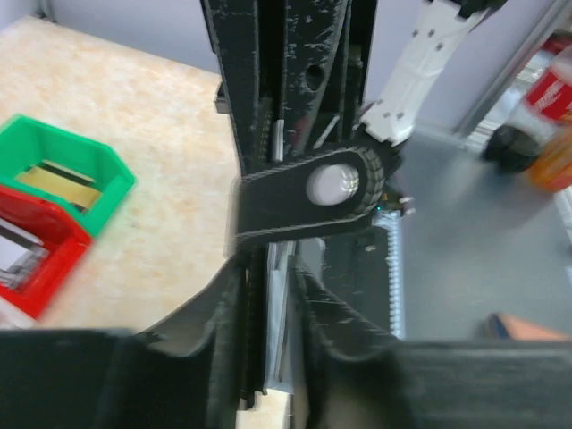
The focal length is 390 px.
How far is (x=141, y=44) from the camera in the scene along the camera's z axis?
89.6cm

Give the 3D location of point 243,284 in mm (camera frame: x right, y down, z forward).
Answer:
(-14, 22, 121)

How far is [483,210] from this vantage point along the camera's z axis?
0.778 meters

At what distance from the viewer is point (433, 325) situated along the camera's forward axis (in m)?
0.577

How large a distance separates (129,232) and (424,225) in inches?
19.84

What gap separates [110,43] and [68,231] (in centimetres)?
55.0

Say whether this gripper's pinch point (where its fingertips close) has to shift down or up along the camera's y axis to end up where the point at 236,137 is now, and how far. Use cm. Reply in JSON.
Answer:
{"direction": "up", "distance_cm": 5.1}

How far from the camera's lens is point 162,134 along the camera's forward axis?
2.249ft

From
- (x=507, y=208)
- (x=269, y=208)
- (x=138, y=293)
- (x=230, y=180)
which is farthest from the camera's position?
(x=507, y=208)

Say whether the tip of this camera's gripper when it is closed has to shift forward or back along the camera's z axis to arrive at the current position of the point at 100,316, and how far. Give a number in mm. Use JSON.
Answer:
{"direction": "forward", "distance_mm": 312}

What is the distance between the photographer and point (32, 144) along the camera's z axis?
54.0 centimetres

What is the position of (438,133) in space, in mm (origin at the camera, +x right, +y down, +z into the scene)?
(353, -188, 916)

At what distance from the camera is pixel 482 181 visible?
840mm

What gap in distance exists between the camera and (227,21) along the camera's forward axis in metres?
0.137

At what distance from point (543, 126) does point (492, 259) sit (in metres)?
0.307

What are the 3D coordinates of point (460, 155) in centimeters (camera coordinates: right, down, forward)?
(38.9, -13.1, 88.3)

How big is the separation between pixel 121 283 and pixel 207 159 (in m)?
0.273

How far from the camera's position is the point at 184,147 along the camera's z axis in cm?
68.0

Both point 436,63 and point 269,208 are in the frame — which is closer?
point 269,208

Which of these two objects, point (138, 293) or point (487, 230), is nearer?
point (138, 293)

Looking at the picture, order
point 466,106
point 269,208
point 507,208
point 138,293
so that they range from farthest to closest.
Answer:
point 466,106
point 507,208
point 138,293
point 269,208

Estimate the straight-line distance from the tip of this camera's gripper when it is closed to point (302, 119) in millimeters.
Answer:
57

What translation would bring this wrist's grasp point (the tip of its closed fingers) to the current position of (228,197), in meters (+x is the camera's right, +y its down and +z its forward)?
(-0.088, -0.048, 0.485)

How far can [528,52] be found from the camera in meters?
0.776

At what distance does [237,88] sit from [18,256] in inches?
17.56

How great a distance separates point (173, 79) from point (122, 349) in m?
0.850

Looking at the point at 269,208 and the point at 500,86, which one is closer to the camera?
the point at 269,208
